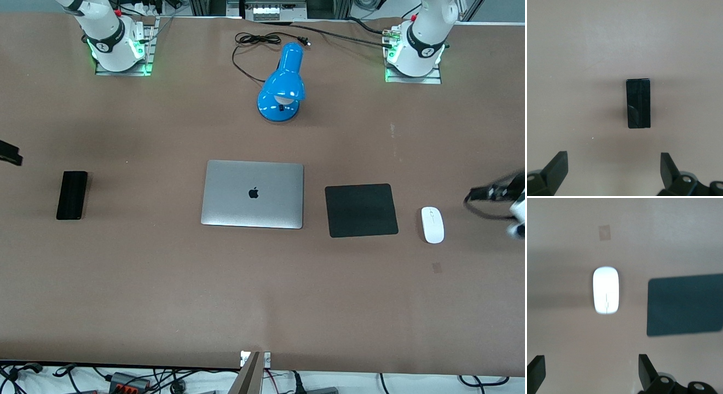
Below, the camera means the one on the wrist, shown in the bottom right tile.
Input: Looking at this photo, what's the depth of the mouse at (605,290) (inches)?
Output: 14.4 in
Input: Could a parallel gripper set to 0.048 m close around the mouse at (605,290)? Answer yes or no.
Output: No
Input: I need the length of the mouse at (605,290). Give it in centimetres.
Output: 11.6 cm
